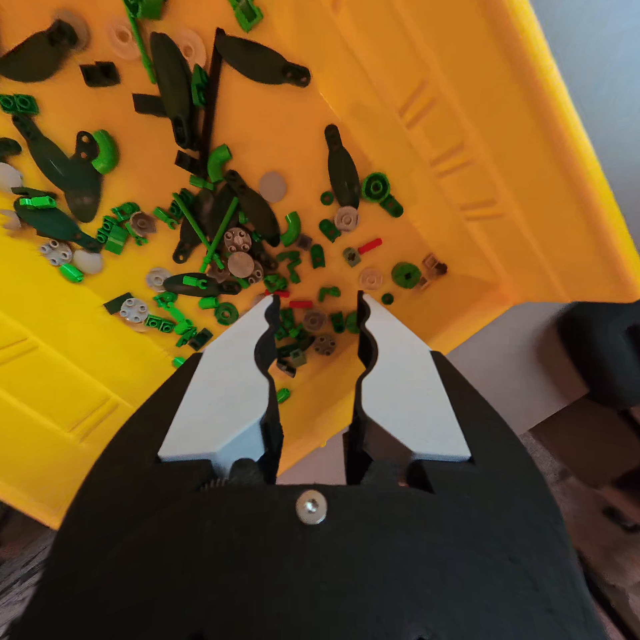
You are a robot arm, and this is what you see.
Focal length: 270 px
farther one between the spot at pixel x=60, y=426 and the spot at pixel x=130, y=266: the spot at pixel x=130, y=266
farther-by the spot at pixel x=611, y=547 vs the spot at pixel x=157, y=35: 1.278 metres
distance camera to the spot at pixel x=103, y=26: 0.132 metres
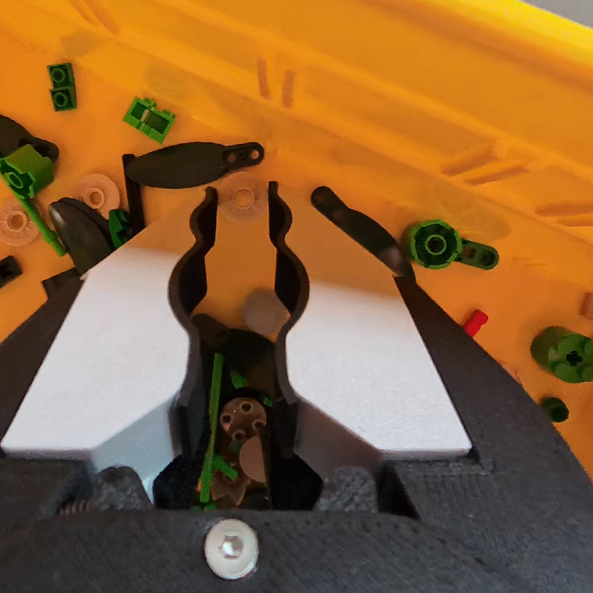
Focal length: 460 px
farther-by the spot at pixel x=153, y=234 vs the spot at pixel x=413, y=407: 0.029 metres
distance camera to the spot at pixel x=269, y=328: 0.162 metres
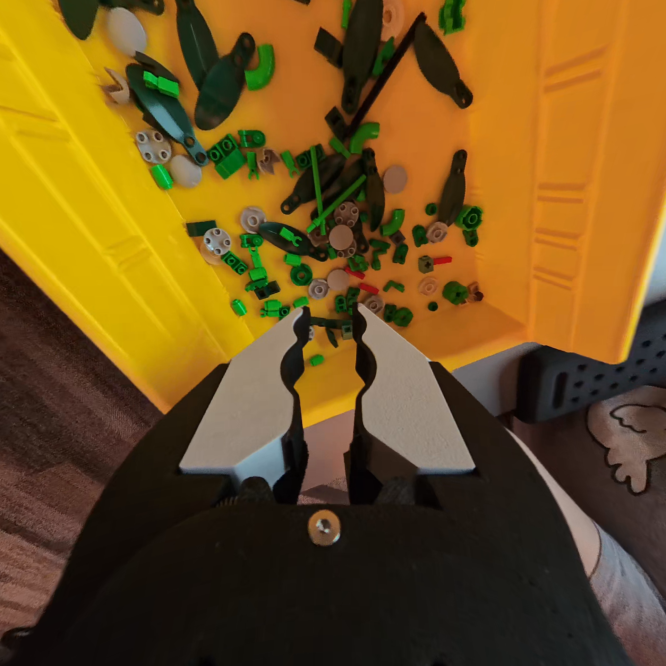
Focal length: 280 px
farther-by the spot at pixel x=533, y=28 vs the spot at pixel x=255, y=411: 0.042 metres
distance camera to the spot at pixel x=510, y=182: 0.161 metres
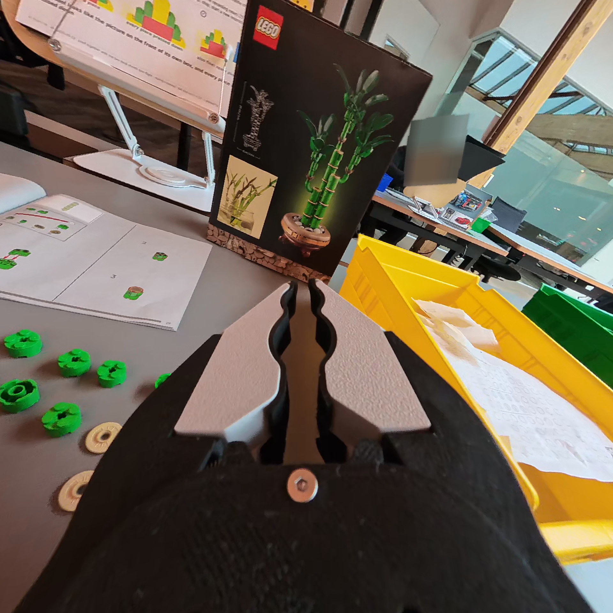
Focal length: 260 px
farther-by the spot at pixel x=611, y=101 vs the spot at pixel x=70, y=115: 0.583 metres
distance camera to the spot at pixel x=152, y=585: 0.039 metres
